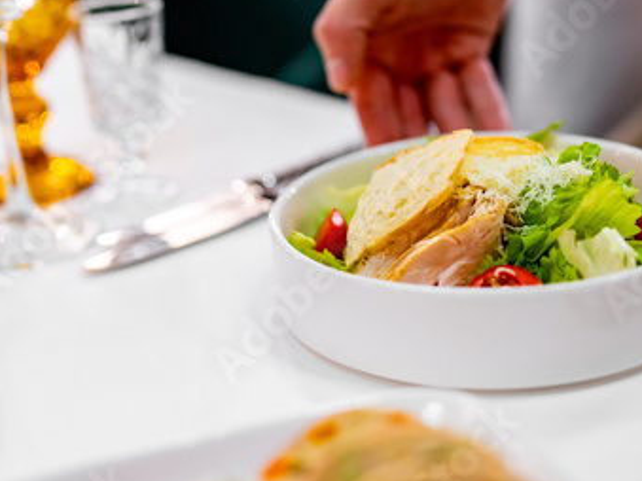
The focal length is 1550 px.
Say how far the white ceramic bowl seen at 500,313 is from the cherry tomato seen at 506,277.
3.3 centimetres
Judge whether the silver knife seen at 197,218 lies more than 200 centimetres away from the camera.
no
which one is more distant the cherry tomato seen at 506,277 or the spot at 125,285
the spot at 125,285
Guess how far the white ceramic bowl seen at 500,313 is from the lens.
60.7 centimetres
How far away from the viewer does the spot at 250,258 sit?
76.7 centimetres
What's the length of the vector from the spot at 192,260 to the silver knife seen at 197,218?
4.6 centimetres
